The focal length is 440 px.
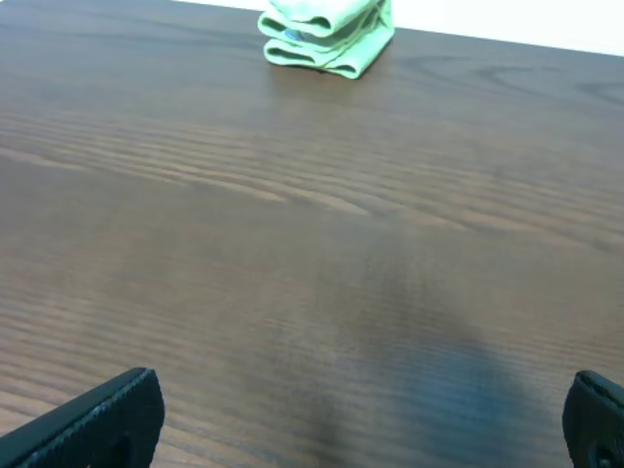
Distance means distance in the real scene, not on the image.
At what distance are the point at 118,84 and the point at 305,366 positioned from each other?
355mm

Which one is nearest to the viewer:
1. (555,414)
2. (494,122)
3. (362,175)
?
(555,414)

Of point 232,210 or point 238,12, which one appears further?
point 238,12

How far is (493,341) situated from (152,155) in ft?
0.959

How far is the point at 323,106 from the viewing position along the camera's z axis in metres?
0.421

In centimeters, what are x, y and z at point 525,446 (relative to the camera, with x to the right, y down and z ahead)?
(10.5, 10.5, 20.5)

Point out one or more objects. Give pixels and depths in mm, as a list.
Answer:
- cloth (326, 31): 438 mm

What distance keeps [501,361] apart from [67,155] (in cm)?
35.6

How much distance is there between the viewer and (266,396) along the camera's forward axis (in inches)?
9.00

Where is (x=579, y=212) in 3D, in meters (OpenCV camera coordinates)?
(0.205, -0.017, 0.317)

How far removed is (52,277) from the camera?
28.7 cm

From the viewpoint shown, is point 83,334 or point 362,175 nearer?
point 83,334

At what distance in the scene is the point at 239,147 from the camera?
37.7 centimetres

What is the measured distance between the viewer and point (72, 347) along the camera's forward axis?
25.3 centimetres

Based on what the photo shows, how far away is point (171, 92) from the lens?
439 mm

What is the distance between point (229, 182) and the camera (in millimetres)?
346

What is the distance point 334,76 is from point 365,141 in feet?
0.388

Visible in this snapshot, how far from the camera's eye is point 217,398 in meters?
0.229
